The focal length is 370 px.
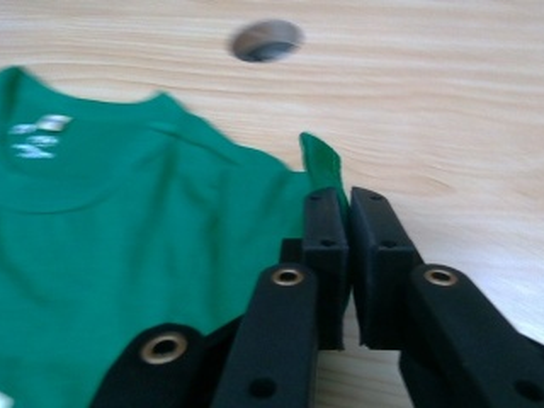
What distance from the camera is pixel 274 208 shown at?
6.22 inches

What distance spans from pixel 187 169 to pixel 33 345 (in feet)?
0.311

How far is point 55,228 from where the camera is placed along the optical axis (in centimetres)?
18.5

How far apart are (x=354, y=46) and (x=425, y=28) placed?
0.158ft

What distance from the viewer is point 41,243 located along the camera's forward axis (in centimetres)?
18.1

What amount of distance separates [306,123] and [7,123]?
0.612ft

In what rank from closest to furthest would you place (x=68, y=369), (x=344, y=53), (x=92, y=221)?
(x=68, y=369) < (x=92, y=221) < (x=344, y=53)

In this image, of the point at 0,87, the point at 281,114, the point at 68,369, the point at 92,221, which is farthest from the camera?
the point at 0,87

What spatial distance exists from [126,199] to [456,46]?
8.05 inches

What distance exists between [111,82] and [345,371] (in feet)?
0.748

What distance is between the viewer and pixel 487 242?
5.58 inches

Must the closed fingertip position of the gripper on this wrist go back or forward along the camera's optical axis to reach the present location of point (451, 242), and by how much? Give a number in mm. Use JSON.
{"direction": "forward", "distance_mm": 34}

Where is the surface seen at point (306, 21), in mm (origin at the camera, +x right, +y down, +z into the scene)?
(25, -127, 254)

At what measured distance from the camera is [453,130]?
6.97 inches

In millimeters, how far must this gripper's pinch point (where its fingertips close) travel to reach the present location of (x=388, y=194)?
63

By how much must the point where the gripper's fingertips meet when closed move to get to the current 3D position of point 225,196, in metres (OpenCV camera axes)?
(-0.040, -0.010, 0.060)

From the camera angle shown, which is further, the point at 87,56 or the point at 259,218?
the point at 87,56

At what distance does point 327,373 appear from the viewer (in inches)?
5.01

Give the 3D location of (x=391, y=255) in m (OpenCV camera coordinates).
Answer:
(0.024, 0.010, 0.072)

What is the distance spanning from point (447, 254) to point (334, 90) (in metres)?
0.114

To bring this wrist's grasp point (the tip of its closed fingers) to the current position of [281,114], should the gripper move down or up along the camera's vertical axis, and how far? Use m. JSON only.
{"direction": "up", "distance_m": 0.056}

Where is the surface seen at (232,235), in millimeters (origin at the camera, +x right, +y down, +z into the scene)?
(-16, 13, 156)

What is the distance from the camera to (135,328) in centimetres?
14.3

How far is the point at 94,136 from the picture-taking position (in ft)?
0.716

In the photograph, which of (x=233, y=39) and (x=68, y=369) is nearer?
(x=68, y=369)

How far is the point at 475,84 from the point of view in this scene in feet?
0.630
